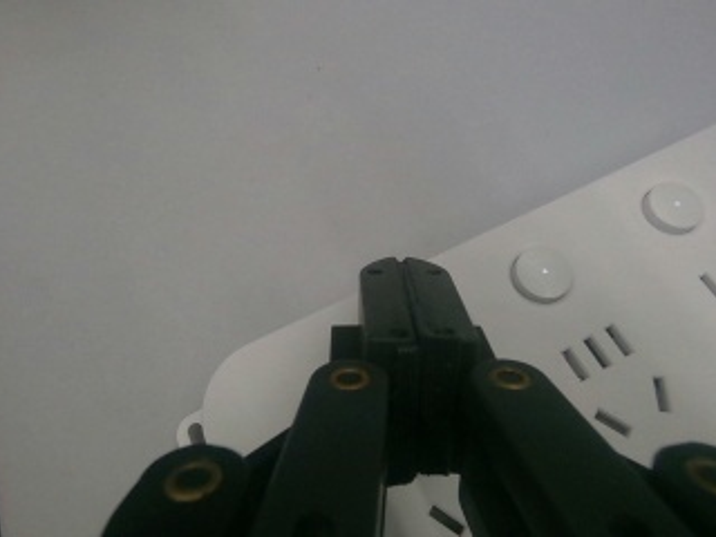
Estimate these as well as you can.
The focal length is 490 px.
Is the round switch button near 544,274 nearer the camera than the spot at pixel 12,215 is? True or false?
true
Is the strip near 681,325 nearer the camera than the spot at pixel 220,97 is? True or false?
true
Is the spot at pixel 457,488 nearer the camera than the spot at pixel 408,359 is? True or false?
false
